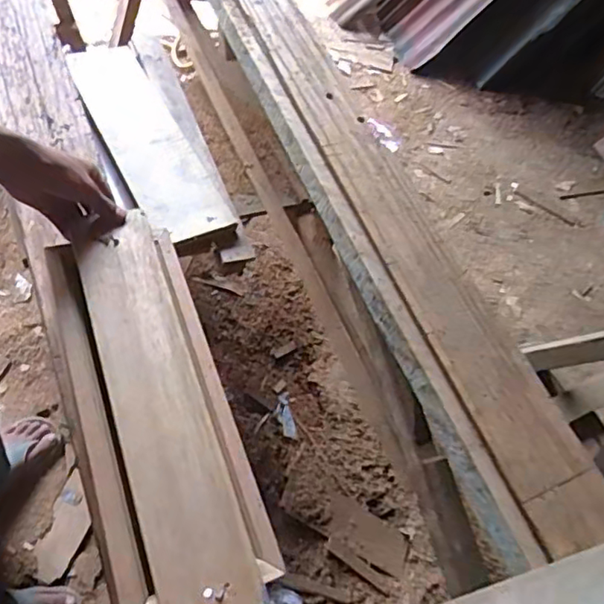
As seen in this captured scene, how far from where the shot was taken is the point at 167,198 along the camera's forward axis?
111.9 centimetres

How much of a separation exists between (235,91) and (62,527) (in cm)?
110.5

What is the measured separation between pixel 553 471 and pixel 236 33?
3.109ft

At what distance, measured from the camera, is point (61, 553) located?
4.033ft

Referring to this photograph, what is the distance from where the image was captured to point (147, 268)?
655mm

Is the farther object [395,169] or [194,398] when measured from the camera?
[395,169]

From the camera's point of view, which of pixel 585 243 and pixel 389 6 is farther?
pixel 389 6

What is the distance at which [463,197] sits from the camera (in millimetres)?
1997

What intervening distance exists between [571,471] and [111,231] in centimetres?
66.2

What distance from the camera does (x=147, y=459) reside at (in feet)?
1.837

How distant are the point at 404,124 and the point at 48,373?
1440 mm

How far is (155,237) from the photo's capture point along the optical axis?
2.258ft

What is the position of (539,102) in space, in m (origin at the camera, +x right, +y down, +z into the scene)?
(0.904, -0.775, 2.288)

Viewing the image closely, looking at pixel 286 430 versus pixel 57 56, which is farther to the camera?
pixel 286 430

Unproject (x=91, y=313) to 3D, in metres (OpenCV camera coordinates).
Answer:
(-0.225, 0.011, 0.605)

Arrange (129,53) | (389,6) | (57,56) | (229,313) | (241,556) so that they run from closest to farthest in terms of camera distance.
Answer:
(241,556), (57,56), (129,53), (229,313), (389,6)

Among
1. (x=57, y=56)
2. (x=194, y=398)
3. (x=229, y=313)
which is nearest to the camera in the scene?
(x=194, y=398)

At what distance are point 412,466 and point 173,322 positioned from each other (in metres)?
0.545

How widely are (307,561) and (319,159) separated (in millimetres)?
881

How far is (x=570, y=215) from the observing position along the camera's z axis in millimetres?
2009

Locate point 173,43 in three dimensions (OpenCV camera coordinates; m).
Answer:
(-0.452, -0.910, 1.935)

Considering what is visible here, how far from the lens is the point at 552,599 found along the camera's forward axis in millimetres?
724

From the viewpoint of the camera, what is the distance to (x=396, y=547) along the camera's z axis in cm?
143.2
